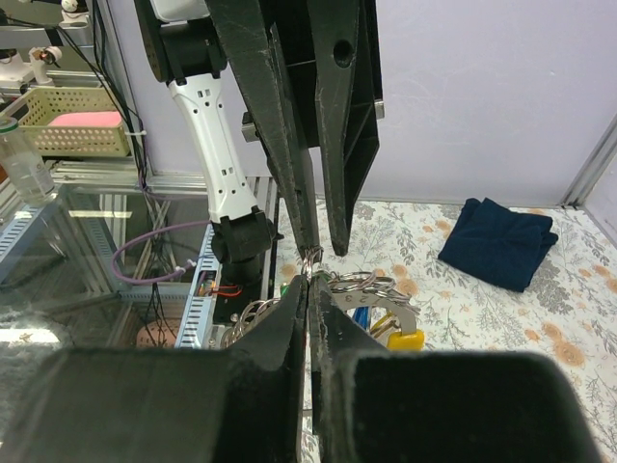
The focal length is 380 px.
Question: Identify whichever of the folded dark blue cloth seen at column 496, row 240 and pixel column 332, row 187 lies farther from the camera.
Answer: The folded dark blue cloth seen at column 496, row 240

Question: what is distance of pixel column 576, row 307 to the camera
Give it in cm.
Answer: 65.4 cm

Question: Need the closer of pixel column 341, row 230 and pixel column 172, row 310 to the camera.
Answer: Pixel column 341, row 230

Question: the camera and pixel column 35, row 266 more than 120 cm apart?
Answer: No

